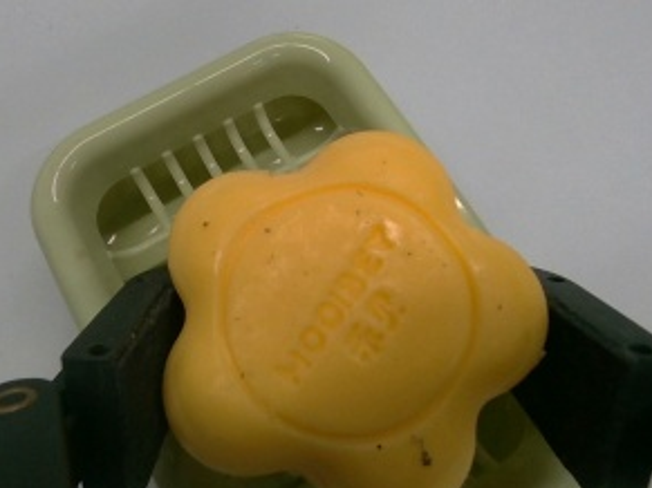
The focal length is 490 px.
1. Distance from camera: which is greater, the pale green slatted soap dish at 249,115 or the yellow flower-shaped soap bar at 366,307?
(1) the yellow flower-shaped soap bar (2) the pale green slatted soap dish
2
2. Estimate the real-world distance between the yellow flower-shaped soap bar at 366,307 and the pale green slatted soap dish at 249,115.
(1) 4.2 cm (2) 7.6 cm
2
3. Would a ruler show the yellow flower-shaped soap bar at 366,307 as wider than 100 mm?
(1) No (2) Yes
1
